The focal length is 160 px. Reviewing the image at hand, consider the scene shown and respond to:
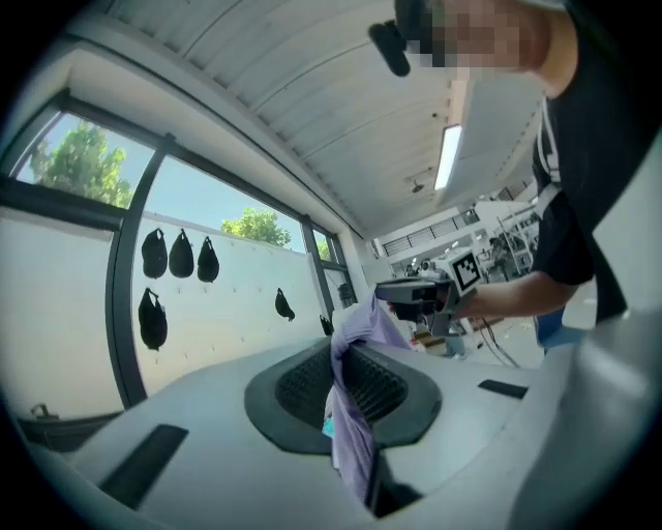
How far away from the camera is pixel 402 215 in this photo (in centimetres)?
354.7

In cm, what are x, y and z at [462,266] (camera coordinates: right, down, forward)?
(20.9, 0.5, 21.4)

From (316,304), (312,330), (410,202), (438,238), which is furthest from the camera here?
(438,238)

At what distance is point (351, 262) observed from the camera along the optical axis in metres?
2.73

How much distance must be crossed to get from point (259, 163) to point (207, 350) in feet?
4.52

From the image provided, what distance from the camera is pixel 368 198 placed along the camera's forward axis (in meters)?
2.60

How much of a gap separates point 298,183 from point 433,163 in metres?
2.08

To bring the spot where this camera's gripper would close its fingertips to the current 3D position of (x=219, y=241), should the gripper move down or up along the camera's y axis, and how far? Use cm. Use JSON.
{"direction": "up", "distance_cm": 19.7}

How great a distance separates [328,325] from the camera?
163.0cm

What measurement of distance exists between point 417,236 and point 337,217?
3497mm

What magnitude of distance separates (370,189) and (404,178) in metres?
0.60

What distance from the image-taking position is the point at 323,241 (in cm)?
250.6

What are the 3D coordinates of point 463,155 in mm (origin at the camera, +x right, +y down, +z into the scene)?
(2078, -1734, 1786)

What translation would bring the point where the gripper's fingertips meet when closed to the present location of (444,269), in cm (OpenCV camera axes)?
(18.3, -4.2, 13.1)

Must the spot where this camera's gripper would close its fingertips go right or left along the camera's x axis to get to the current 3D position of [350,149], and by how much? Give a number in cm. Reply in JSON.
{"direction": "right", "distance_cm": 16.5}

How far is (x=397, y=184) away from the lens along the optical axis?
2.36 meters

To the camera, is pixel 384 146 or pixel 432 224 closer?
pixel 384 146

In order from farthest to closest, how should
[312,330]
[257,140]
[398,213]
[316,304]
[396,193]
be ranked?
[398,213] > [396,193] > [316,304] > [312,330] > [257,140]

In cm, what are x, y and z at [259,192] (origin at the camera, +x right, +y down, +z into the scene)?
(-74.3, -70.1, 137.4)

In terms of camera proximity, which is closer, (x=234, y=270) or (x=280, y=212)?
(x=234, y=270)

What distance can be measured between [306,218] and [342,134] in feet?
3.65

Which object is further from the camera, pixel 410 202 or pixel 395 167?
pixel 410 202

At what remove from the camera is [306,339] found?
4.350ft

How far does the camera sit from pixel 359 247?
308.7cm

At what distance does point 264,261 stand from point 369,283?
5.906ft

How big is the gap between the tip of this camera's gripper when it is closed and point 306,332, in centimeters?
141.1

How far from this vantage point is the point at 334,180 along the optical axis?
199.5cm
